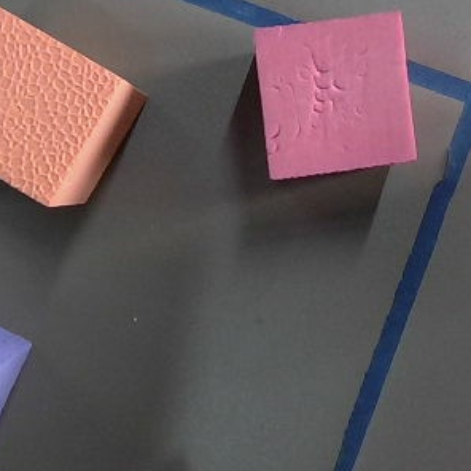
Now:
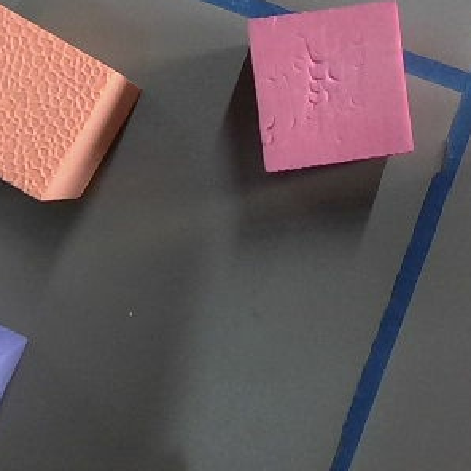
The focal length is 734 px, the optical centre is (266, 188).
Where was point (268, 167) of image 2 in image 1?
[272, 175]
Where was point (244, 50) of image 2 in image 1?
[249, 58]
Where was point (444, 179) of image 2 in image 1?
[446, 187]
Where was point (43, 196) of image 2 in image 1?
[50, 202]
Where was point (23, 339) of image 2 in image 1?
[27, 344]
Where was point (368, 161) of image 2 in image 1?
[371, 170]
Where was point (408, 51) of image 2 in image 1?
[411, 61]
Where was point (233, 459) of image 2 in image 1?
[235, 463]
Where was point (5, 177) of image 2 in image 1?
[13, 183]
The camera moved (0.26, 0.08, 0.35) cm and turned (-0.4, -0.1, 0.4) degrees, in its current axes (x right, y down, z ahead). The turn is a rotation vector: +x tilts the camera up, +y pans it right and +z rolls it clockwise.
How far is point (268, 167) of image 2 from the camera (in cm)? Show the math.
Match in image 1: (272, 175)
Lens distortion: small
With the camera's turn undone = (272, 175) rotated by (0.4, 0.1, -0.4) degrees = (273, 170)
Parallax in x = 273 - 268 = 5 px, too small to triangulate
Estimated depth: about 28.8 cm
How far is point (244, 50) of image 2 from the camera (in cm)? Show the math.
Match in image 1: (249, 58)
Lens distortion: small
With the camera's turn undone = (249, 58) rotated by (0.4, 0.1, -0.4) degrees = (249, 53)
Parallax in x = 249 - 244 = 5 px, too small to triangulate
Estimated depth: about 34.4 cm
